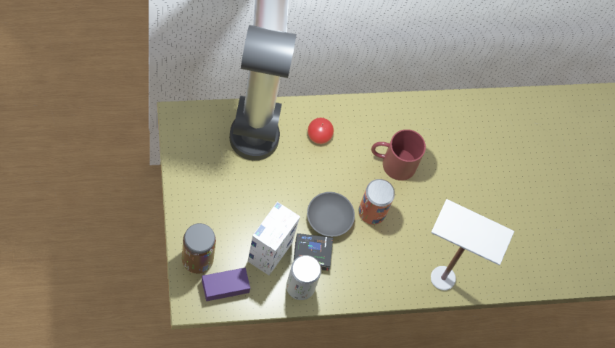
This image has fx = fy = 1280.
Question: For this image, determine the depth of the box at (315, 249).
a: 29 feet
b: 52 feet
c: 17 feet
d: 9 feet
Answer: d: 9 feet

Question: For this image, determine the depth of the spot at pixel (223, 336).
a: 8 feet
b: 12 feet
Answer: b: 12 feet

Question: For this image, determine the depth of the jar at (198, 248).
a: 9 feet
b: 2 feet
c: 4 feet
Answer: a: 9 feet

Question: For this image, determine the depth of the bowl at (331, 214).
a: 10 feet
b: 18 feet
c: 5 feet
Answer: a: 10 feet

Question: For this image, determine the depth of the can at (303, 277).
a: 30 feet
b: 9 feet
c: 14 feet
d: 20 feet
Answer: b: 9 feet

